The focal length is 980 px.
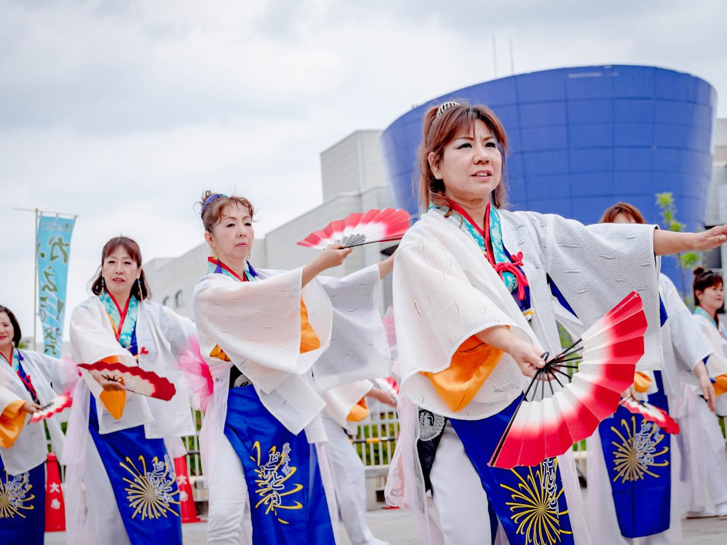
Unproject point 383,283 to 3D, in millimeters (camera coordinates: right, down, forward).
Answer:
(651, 364, 31746)

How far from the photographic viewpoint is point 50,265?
45.4ft

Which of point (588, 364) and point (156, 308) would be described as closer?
point (588, 364)

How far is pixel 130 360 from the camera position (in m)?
5.44

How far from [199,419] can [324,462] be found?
964 cm

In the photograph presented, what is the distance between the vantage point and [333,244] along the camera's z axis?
3753 millimetres

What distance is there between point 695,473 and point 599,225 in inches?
174

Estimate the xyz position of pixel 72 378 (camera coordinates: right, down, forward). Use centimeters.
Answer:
(-214, 78, 724)

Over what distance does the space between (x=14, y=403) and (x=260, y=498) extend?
10.9ft

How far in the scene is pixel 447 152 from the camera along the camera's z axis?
3127 mm

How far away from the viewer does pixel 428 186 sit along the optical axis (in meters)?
3.29

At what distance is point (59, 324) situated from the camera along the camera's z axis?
543 inches

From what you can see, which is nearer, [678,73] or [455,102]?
[455,102]

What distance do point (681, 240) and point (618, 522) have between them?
7.94 ft

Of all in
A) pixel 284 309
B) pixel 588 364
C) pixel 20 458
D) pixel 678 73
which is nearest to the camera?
pixel 588 364

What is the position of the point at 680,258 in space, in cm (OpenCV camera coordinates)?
(639, -28, 1975)

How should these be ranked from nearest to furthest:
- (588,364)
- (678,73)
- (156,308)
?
(588,364), (156,308), (678,73)

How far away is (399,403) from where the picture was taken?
3.21 meters

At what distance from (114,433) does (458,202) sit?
312 cm

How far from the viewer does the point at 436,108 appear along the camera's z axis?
3.32 metres

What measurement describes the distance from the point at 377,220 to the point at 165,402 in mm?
2245

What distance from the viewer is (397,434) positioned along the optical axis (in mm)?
9826

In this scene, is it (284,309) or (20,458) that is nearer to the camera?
(284,309)
